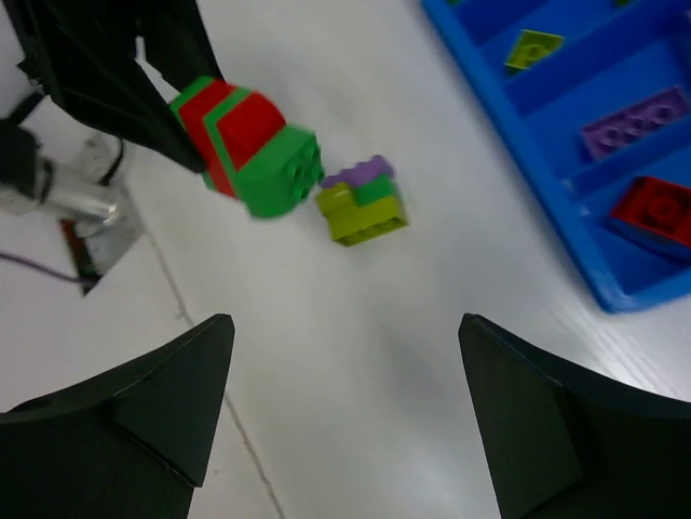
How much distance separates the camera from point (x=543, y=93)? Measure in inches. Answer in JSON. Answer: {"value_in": 12.6}
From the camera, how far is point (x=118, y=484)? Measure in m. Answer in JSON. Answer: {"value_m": 0.077}
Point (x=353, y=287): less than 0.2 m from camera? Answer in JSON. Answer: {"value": false}
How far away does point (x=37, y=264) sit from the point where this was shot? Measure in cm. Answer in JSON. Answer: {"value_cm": 60.1}
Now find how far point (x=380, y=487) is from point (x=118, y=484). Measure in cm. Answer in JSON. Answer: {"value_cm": 30.6}
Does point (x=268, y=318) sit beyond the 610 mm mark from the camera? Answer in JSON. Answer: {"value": false}
